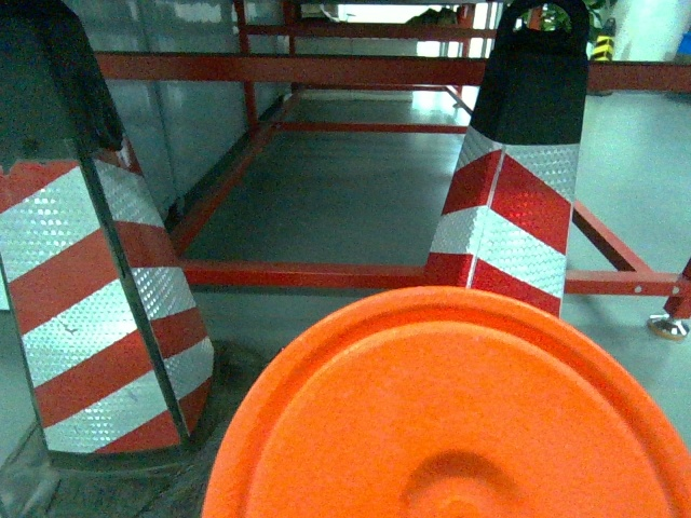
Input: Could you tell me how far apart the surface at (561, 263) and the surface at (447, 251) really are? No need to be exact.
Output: Straight line: 0.14 meters.
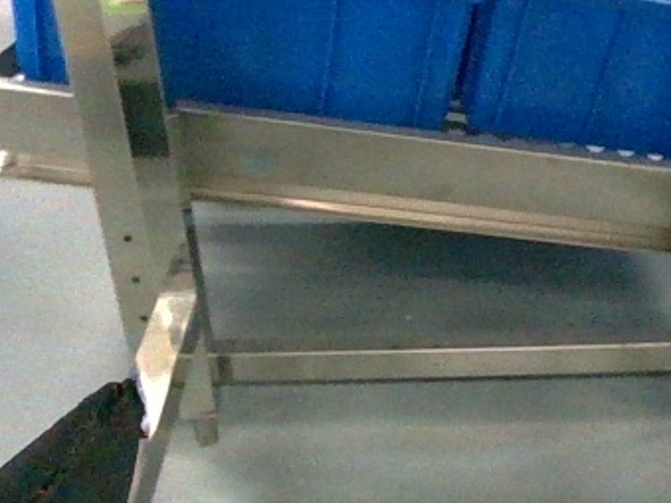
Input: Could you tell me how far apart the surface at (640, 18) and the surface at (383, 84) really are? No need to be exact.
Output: Straight line: 0.27 meters.
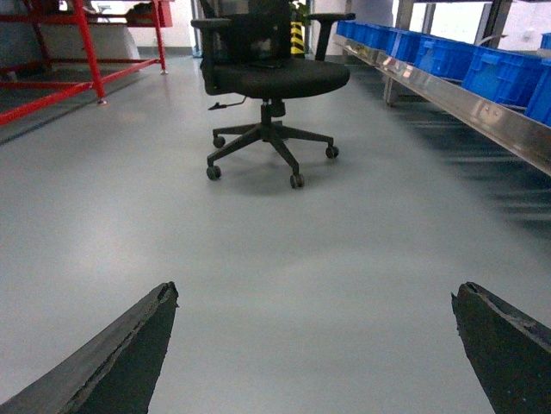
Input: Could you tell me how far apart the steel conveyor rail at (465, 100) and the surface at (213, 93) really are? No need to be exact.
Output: Straight line: 0.97 meters.
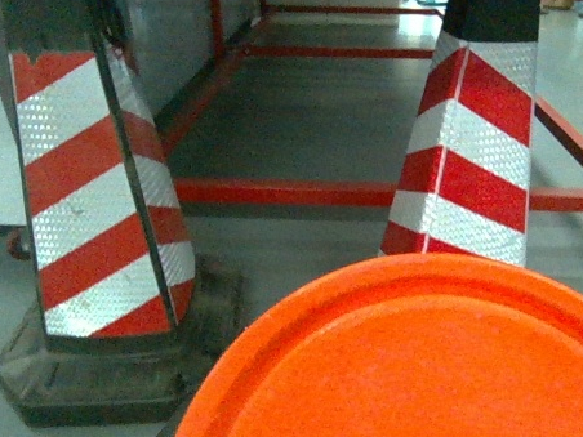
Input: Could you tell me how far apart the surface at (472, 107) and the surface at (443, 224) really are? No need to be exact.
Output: Straight line: 0.17 meters.
